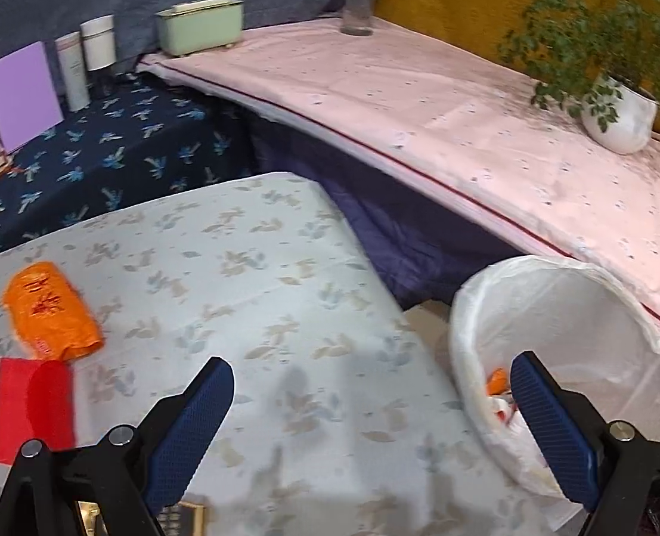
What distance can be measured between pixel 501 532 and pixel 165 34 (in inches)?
38.80

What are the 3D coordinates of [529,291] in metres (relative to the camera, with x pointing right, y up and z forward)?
(0.218, -0.027, 0.359)

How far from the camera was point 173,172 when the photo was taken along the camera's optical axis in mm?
662

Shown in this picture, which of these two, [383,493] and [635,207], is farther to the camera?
[635,207]

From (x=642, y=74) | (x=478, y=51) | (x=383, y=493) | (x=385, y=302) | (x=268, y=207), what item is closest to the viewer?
(x=383, y=493)

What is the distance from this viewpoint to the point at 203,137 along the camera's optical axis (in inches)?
26.53

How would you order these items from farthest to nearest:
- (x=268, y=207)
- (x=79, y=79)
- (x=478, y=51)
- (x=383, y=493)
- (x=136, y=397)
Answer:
(x=478, y=51)
(x=79, y=79)
(x=268, y=207)
(x=136, y=397)
(x=383, y=493)

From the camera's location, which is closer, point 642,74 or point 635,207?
point 635,207

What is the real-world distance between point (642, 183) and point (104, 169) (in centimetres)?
93.8

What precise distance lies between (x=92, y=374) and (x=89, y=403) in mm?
26

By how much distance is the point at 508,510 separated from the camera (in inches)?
7.48

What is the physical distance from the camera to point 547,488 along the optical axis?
0.190 metres

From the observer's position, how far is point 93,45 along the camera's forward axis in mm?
606

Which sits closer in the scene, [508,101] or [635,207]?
[635,207]

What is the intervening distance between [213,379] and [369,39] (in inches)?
40.45

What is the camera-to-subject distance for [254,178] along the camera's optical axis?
443 mm

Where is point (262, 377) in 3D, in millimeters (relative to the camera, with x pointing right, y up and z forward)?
(-52, -82, 264)

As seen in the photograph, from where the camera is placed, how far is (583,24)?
371 millimetres

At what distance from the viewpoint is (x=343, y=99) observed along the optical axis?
0.499m

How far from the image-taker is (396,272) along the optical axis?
0.770m

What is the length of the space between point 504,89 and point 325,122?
477 millimetres

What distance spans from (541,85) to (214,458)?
2.269 ft

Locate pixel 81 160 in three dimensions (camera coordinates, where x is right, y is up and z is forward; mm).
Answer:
(-444, 180, 519)
